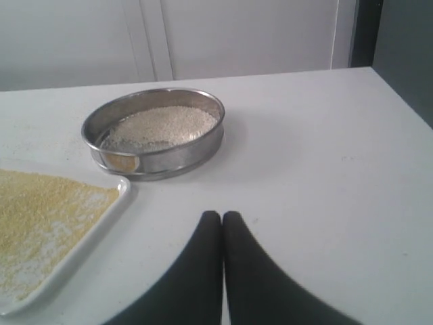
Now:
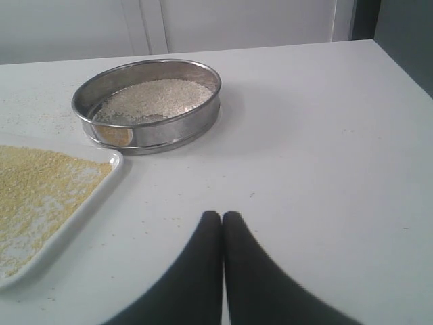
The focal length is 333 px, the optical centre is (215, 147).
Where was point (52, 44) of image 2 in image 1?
[61, 71]
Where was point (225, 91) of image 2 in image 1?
[229, 118]
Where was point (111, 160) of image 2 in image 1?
[118, 186]
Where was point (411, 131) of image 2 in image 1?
[408, 158]
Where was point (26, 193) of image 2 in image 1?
[36, 218]
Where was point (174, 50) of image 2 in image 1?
[179, 77]
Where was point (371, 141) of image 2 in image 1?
[370, 168]
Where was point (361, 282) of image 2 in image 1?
[362, 308]
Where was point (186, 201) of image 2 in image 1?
[191, 227]
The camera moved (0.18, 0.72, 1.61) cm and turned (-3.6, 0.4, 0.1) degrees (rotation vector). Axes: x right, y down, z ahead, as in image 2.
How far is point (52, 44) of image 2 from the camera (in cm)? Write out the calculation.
Same point in image 1: (61, 71)
Lens distortion: small
With the camera's turn undone = (61, 71) rotated by (3.6, -0.4, -0.1) degrees = (55, 49)
Disparity in y = 49 − 44 = 5 px, too small to triangulate
Depth by eye ≈ 83.7 cm
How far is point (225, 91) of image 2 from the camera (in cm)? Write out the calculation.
Same point in image 1: (229, 118)
Lens distortion: small
With the camera's turn undone = (229, 118) rotated by (3.6, -0.4, -0.1) degrees = (227, 97)
Disparity in y = 97 − 91 = 6 px, too small to triangulate
Depth by eye ≈ 56.3 cm
